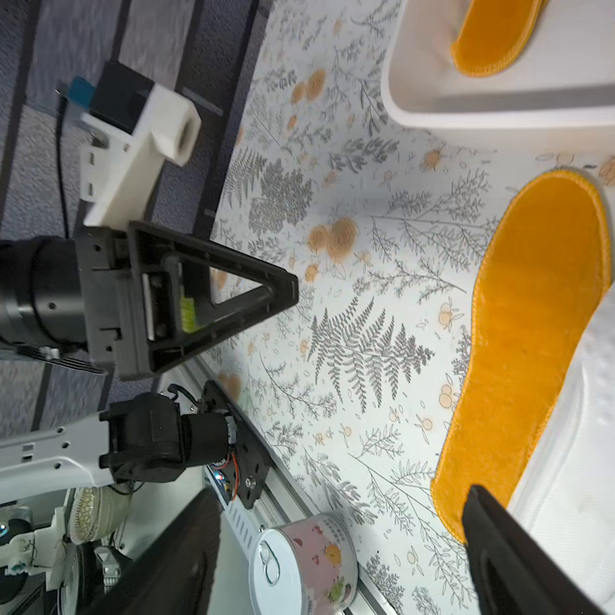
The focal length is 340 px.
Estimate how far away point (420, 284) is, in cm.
29.4
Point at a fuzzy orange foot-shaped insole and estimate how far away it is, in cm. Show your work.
Pixel: (544, 278)
Endpoints: (437, 511), (587, 180)
Size in pixels = sqrt((587 - 437)^2 + (511 - 180)^2) = 363 px
Real size: about 23.0 cm
Distance from the camera = focal length * real size / size in pixels = 340 * 23.0 / 363 = 21.5 cm
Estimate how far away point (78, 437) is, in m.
0.355
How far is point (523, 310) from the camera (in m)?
0.228
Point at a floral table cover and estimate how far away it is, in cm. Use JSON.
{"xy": [369, 206], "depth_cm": 35.0}
